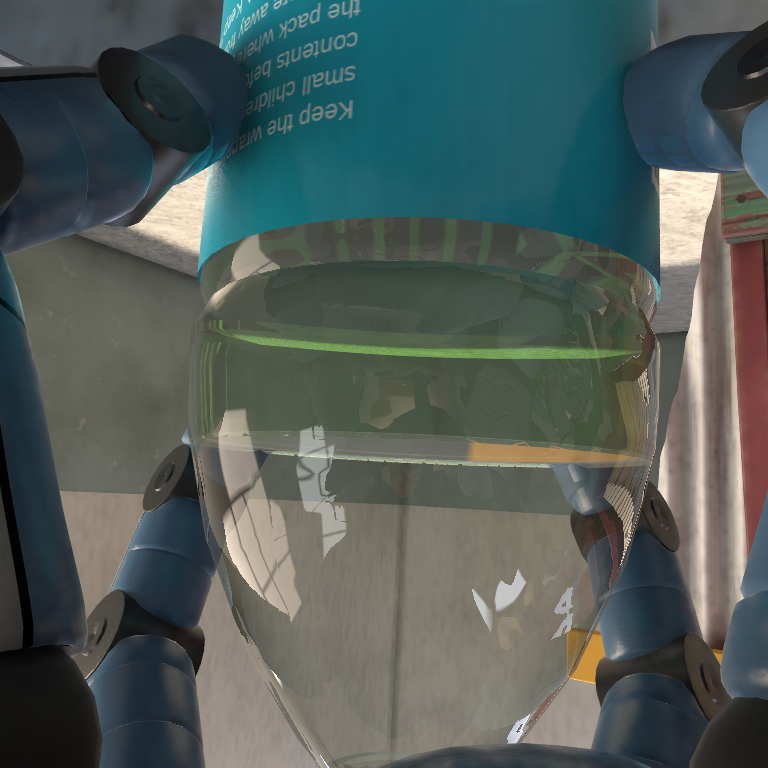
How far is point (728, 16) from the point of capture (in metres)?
0.210

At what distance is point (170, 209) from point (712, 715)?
193.9 cm

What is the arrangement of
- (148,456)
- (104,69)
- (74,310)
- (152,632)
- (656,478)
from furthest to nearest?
(656,478), (148,456), (74,310), (152,632), (104,69)

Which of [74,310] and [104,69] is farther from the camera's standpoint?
[74,310]

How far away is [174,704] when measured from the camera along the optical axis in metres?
0.113

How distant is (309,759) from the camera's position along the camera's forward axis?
9.335 feet

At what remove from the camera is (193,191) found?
1.760m

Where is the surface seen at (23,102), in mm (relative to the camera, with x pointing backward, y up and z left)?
(-71, 28, 36)

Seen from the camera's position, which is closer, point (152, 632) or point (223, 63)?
point (223, 63)

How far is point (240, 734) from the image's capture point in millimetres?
2555

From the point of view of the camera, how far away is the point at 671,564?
0.138 meters

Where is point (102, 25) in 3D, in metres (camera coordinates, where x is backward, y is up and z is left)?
(-0.203, 0.102, 0.080)

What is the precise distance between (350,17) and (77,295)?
221.2 centimetres

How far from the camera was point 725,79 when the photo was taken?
0.088m

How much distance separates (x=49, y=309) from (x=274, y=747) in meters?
1.794

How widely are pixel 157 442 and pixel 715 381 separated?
6.436 feet

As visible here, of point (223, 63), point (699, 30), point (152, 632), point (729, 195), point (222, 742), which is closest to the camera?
point (223, 63)

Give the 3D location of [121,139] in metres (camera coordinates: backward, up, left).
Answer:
(-0.081, 0.028, 0.030)

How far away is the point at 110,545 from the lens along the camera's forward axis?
7.098 ft

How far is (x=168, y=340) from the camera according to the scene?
7.779 ft

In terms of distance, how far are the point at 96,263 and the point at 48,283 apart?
17.3 centimetres

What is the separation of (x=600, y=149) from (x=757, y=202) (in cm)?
40.2

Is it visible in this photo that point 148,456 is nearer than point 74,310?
No
